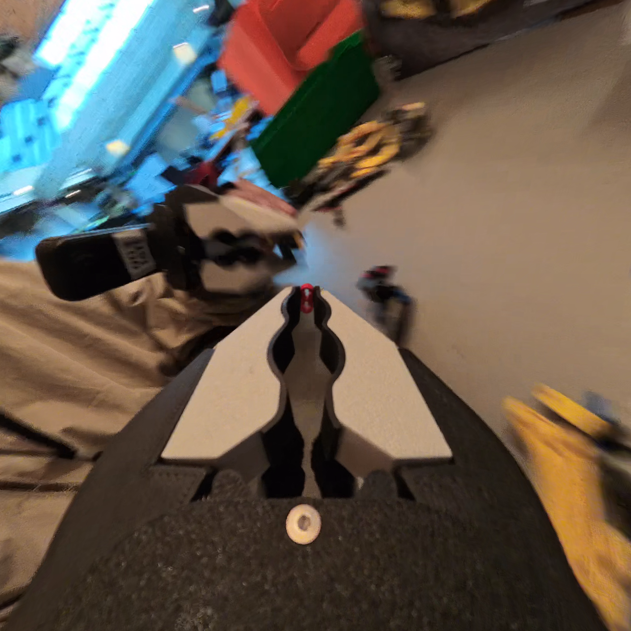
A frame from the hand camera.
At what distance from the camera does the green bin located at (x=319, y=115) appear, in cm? 56.3 centimeters from the camera.
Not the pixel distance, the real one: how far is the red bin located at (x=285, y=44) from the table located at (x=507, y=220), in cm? roughly 71.8 centimeters
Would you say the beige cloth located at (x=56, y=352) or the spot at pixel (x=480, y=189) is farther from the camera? the beige cloth located at (x=56, y=352)
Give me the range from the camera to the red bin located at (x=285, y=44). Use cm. The red bin located at (x=285, y=44) sits about 65.9 centimeters away.
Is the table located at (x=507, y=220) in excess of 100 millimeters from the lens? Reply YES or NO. YES
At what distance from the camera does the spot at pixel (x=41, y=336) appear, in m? The camera is 0.345 meters from the spot at pixel (x=41, y=336).
